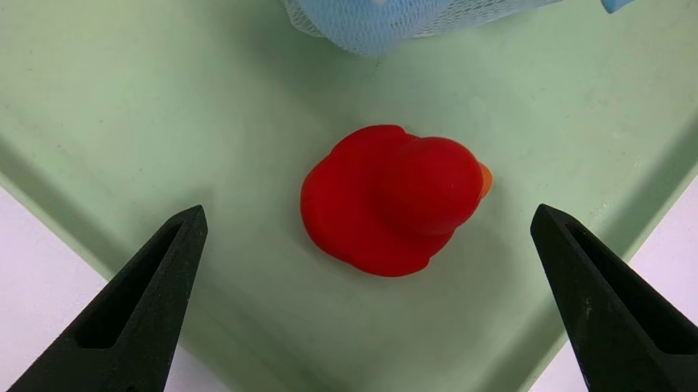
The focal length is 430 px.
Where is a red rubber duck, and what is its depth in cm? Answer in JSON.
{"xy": [395, 187], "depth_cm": 11.5}
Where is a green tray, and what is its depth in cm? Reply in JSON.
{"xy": [139, 108], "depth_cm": 14.0}
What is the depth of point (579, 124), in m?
0.16
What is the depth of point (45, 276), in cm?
13.5
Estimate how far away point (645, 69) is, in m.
0.16
